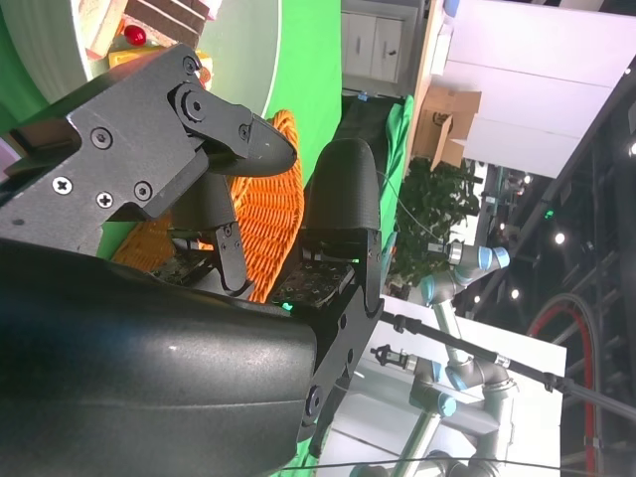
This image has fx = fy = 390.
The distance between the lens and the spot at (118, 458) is 2.6 in.
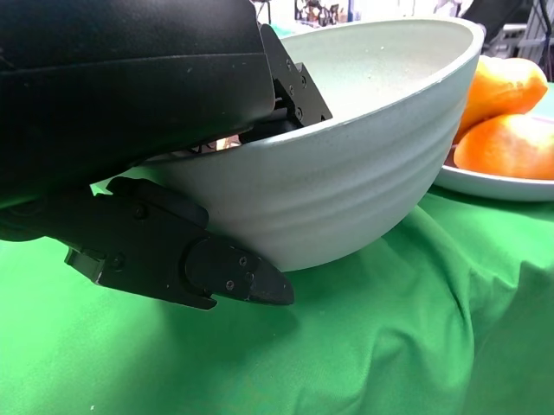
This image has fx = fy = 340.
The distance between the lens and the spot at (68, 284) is 7.3 in.
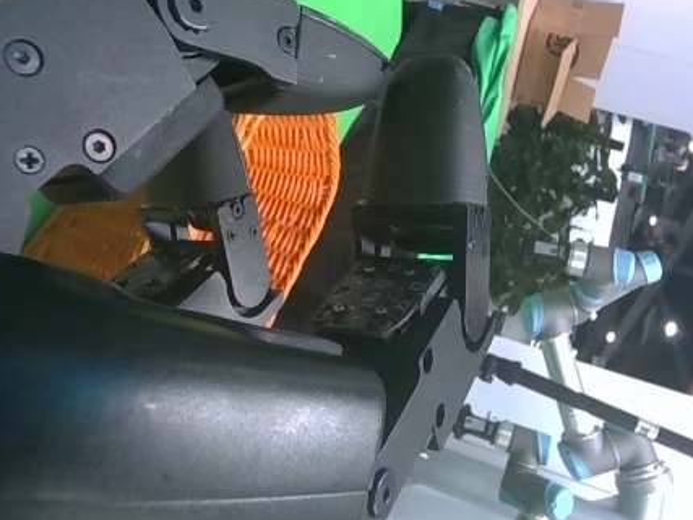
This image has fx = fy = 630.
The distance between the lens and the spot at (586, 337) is 217.6 in.
